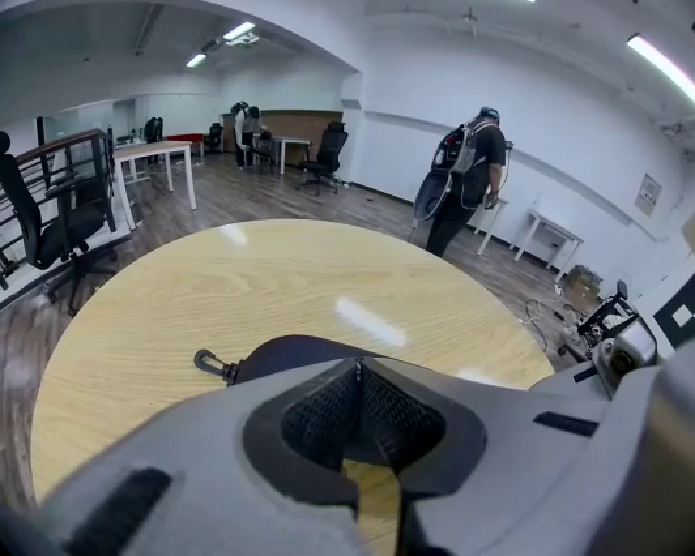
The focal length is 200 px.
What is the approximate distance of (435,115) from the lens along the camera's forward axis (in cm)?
237.1

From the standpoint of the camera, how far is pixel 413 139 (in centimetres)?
278.0

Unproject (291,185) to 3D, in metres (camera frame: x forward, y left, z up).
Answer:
(3.189, 0.990, 1.606)

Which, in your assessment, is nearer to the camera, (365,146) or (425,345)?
(425,345)

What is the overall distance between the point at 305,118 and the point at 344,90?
43.85 inches

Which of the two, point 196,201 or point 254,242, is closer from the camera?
point 254,242

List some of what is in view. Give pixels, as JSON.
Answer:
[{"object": "case", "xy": [285, 353]}, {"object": "person", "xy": [468, 185]}]

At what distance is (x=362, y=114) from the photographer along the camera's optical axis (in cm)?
291.0

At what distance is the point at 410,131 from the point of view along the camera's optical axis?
8.962 ft

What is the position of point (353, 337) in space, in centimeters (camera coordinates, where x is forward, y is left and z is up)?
(19.5, -0.6, -6.0)

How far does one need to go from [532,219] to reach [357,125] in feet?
11.321

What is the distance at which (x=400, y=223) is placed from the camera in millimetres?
2635

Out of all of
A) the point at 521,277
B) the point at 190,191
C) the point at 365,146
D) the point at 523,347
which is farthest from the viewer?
the point at 365,146

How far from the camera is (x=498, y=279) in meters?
1.927

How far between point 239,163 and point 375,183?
121.72 inches

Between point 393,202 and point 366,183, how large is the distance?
2.321 ft

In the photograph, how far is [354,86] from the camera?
2.576 m

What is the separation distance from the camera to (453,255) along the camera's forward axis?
2.183m
